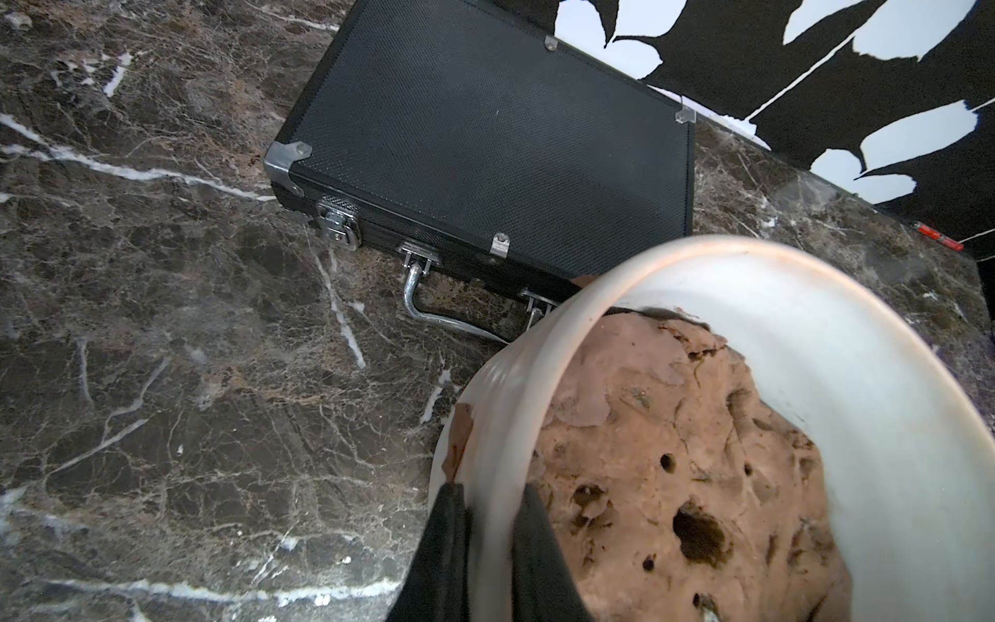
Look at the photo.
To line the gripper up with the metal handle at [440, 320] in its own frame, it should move 3.5 centimeters left and 4.0 centimeters down.
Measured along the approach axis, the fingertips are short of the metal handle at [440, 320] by 16.3 centimeters.
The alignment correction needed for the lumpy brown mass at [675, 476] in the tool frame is 6.9 centimeters right and 2.3 centimeters down.
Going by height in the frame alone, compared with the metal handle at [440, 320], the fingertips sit lower.
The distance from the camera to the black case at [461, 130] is 24.3 centimeters.
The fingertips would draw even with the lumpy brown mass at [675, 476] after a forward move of 2.5 centimeters.
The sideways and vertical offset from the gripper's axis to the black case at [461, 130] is 1.9 centimeters left and 7.8 centimeters up.
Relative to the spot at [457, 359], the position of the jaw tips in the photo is lower.
